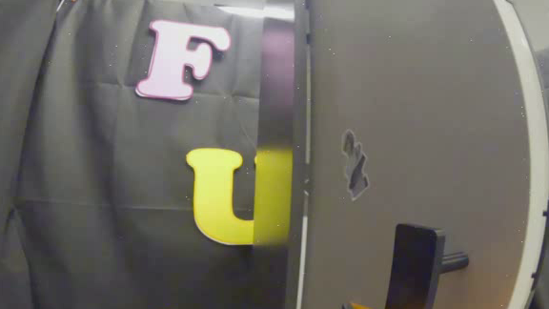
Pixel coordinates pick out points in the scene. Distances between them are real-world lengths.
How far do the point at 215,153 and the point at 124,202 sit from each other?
32.3cm

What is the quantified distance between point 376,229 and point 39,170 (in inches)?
34.55

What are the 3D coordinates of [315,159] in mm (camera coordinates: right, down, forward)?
(49, 7, 367)

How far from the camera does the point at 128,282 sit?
743 mm

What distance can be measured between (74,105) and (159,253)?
570 millimetres

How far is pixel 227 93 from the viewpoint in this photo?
964 mm

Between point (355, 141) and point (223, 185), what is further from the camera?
point (223, 185)

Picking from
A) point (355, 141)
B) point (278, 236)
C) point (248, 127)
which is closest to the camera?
point (355, 141)

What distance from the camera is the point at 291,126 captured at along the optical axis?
37.4cm

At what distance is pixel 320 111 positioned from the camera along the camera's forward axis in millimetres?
359

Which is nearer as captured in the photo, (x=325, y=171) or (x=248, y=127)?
(x=325, y=171)

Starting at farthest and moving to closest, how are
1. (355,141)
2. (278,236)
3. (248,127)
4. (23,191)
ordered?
1. (248,127)
2. (23,191)
3. (278,236)
4. (355,141)

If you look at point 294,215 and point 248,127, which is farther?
point 248,127

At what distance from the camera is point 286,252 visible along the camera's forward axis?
1.177 feet

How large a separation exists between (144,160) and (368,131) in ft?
2.431

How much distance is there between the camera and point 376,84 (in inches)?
10.09

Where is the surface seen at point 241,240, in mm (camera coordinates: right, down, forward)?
(-99, 301, 896)

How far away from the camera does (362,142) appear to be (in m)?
0.273

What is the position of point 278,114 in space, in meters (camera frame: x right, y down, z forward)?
(0.007, -0.067, 0.450)

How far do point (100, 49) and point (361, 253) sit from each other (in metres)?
0.994

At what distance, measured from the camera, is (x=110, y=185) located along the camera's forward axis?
77.9 cm

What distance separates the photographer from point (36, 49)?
0.684 m

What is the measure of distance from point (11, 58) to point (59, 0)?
0.387m
